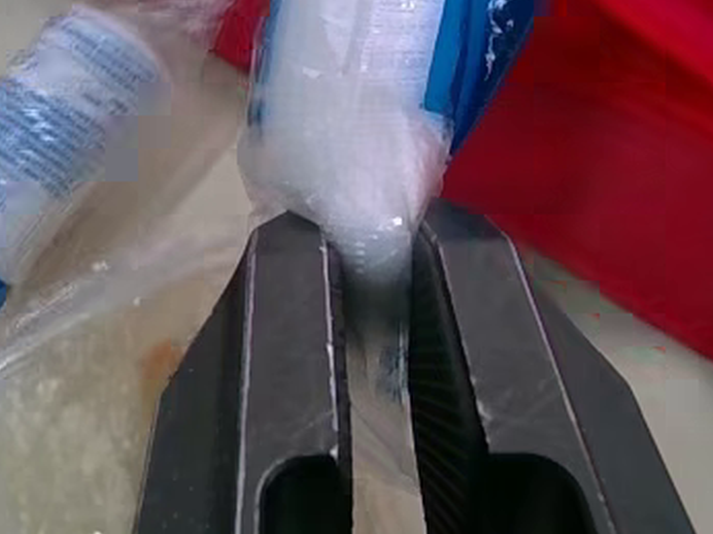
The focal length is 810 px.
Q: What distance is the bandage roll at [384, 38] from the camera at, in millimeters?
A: 91 millimeters or so.
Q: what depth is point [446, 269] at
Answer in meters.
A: Approximately 0.076 meters.
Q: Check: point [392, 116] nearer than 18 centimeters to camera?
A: yes
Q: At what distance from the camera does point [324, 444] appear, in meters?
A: The camera is 0.061 meters from point [324, 444].
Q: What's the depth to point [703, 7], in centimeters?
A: I'd estimate 16.2 centimeters.
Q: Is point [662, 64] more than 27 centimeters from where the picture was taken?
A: no
